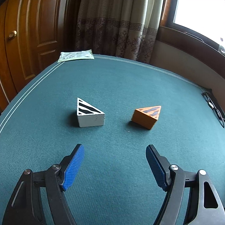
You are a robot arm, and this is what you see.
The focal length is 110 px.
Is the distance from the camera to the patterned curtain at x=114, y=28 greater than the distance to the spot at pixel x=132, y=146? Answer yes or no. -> Yes.
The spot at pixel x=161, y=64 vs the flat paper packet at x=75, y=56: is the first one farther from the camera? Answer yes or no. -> Yes.
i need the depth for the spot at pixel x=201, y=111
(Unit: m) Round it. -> 0.25 meters.
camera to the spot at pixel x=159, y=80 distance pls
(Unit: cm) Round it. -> 32 centimeters.
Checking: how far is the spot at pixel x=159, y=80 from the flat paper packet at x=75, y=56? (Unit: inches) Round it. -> 13 inches.
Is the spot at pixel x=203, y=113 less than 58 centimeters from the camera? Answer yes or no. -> Yes.
